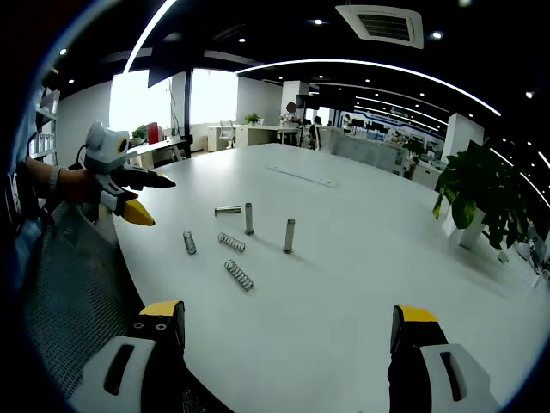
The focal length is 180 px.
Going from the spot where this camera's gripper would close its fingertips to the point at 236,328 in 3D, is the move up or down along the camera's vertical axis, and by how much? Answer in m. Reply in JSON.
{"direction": "down", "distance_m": 0.058}

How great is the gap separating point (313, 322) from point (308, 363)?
5.3 centimetres

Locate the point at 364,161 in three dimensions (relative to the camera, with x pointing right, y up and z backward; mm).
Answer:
(512, 361, -1017)

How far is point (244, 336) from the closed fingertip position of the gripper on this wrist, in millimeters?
86

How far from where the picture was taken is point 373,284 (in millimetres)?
237

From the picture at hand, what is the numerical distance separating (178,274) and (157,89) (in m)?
4.56

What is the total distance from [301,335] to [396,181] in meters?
0.89

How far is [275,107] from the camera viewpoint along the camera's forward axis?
4.98 meters

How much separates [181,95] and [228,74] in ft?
4.72

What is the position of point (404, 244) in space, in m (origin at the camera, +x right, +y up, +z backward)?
(0.259, -0.054, -0.325)

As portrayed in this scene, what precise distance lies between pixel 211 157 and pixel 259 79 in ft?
16.41

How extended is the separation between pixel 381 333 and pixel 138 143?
12.469 ft

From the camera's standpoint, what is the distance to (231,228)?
0.33 m

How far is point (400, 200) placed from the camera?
541 millimetres

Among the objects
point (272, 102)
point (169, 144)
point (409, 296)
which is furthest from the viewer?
point (272, 102)

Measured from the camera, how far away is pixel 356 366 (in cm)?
13.3

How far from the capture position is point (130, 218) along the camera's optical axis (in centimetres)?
17.2

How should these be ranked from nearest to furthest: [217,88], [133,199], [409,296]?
[133,199] → [409,296] → [217,88]

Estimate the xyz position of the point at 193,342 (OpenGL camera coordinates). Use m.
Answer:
(-0.094, -0.131, -0.145)

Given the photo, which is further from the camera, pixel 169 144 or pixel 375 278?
pixel 169 144

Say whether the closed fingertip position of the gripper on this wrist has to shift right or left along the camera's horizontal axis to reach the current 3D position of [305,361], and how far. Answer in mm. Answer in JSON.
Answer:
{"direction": "right", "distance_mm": 19}

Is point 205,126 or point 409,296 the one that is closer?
point 409,296

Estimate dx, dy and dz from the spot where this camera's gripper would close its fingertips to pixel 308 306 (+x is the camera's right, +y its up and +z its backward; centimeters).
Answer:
(2.7, -4.5, -7.9)

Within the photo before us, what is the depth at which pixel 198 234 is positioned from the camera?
307 mm

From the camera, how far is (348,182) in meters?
0.63

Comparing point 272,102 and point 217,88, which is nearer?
point 217,88

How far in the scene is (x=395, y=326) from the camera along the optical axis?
7.7cm
